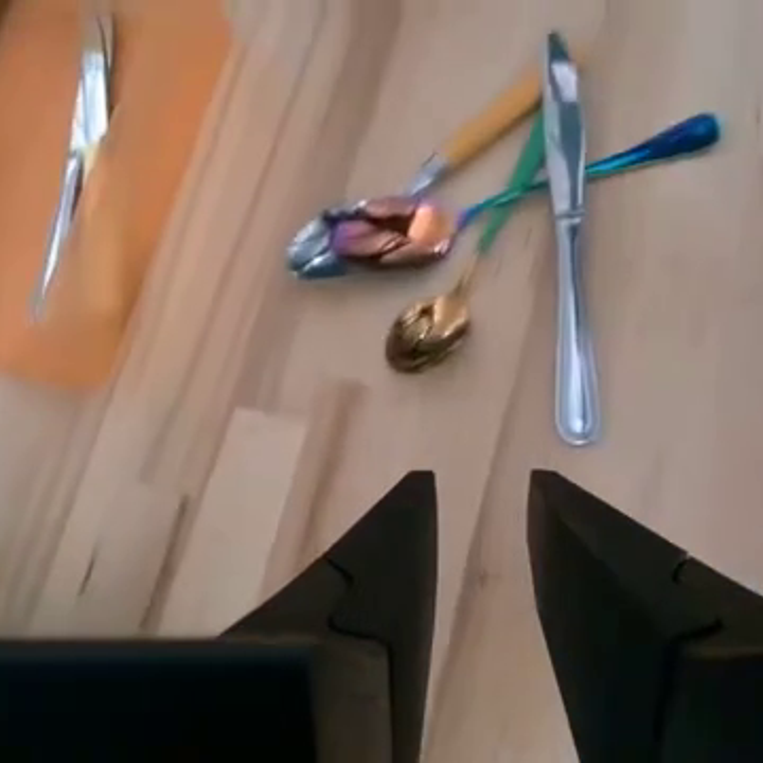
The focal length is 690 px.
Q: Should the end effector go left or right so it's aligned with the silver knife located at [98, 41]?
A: left
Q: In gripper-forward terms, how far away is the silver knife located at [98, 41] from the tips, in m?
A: 0.373
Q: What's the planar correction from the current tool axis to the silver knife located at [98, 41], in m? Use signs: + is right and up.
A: [-0.212, 0.114]
